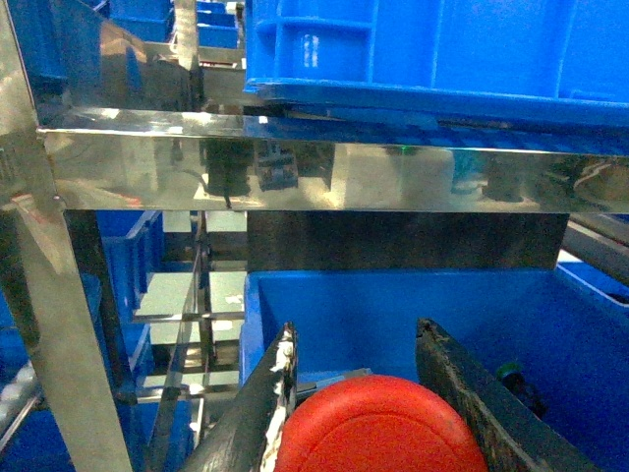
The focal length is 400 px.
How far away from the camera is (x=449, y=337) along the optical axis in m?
0.088

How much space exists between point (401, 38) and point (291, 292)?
392 mm

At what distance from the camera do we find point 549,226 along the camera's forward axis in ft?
1.954

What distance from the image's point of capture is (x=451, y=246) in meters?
0.570

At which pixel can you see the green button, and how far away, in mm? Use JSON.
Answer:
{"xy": [511, 374], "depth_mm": 573}

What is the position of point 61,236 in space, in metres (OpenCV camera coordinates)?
(-0.118, -0.004, 0.177)

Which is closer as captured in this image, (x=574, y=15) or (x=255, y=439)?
(x=255, y=439)

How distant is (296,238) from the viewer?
1.703ft

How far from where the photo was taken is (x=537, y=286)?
23.75 inches

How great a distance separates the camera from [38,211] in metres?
0.170

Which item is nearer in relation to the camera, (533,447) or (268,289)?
(533,447)

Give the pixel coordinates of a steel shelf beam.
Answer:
(296,167)

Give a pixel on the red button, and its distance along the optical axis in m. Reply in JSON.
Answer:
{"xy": [378, 428], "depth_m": 0.070}

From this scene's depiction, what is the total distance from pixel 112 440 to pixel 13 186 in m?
0.180

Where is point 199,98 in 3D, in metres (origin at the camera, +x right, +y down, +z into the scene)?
(-0.259, -0.304, 0.819)

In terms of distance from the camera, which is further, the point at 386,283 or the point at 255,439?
the point at 386,283

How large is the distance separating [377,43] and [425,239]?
0.411 meters

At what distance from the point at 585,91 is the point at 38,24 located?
9.80 inches

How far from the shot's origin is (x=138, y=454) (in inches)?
11.43

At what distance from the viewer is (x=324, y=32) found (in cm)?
16.6
